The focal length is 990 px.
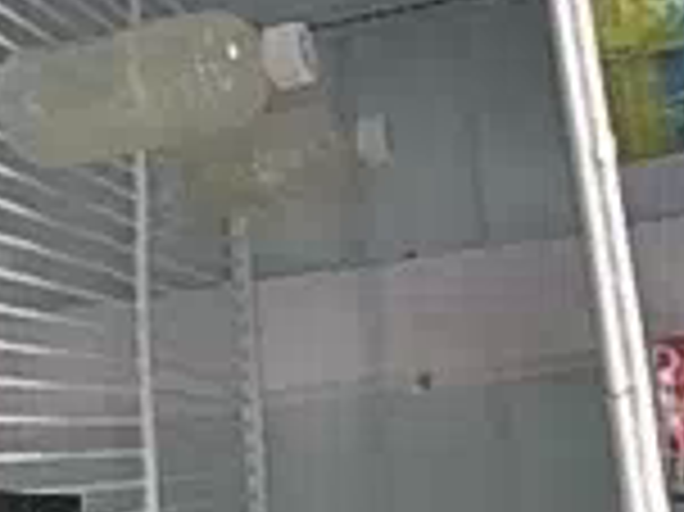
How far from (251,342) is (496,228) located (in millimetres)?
204

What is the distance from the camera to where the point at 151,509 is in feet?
1.90

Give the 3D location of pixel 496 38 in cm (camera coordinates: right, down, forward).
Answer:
(12.1, -17.0, 75.3)

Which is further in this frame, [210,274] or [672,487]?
[210,274]

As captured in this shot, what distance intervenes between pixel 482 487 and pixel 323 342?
157mm

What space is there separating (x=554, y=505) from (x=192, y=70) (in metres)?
0.41

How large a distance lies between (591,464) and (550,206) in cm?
18.9

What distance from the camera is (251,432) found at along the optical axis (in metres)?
0.76

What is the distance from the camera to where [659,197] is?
2.281 feet

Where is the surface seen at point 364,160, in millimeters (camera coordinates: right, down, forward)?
(15, -60, 616)

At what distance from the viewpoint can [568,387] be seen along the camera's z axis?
0.70m

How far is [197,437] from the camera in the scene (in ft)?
2.50

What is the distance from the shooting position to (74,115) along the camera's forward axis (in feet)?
1.58

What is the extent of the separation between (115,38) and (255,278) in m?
0.33

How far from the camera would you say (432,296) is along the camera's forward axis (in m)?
0.72

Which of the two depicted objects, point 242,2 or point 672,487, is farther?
point 242,2

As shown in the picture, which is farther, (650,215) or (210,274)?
(210,274)

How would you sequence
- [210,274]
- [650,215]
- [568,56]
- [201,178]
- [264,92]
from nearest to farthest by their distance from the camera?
[568,56] < [264,92] < [201,178] < [650,215] < [210,274]

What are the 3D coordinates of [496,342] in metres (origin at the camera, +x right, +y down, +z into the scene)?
(0.112, 0.061, 0.706)

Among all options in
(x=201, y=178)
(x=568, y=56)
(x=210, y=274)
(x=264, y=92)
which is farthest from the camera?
(x=210, y=274)

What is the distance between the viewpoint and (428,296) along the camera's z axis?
2.383 ft

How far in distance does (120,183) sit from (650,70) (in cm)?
37.9

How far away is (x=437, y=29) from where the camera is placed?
76.7cm
